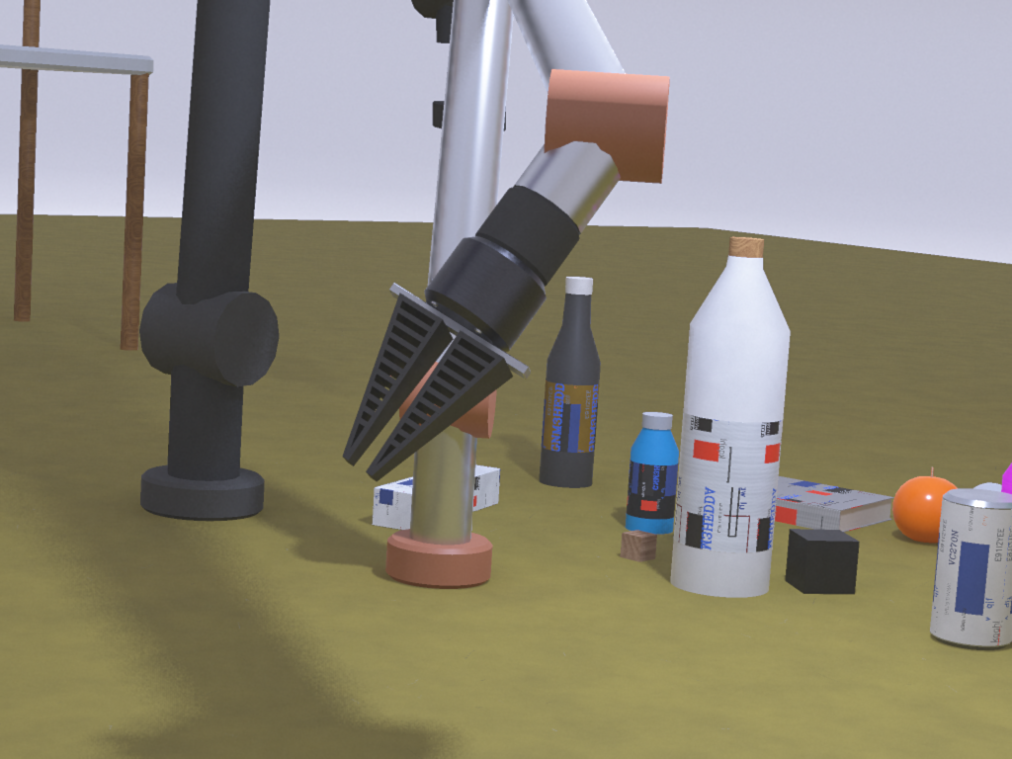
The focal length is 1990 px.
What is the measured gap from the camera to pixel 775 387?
1728 millimetres

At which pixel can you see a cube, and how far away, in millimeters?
(821, 561), 1770 millimeters

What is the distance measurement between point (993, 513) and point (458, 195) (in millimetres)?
522

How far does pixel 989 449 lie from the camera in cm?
268.8

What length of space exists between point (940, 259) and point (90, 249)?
324.3 cm

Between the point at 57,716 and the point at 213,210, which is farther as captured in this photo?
the point at 213,210

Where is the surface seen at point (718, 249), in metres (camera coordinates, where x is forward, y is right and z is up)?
(6.760, 0.723, 0.441)

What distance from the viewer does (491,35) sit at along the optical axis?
5.702 ft

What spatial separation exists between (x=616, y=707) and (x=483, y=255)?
0.351 m

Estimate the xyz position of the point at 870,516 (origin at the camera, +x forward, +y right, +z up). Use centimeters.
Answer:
(210.6, 38.5, -14.5)

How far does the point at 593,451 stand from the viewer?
2222mm

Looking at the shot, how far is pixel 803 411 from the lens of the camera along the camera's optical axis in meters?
2.937

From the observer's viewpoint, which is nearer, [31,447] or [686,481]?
[686,481]

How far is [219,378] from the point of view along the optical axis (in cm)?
190.2

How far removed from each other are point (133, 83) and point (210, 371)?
1298 mm

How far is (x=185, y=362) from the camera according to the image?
6.283 feet

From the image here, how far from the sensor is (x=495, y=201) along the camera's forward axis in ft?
5.703

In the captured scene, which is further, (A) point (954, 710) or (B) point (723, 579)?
(B) point (723, 579)
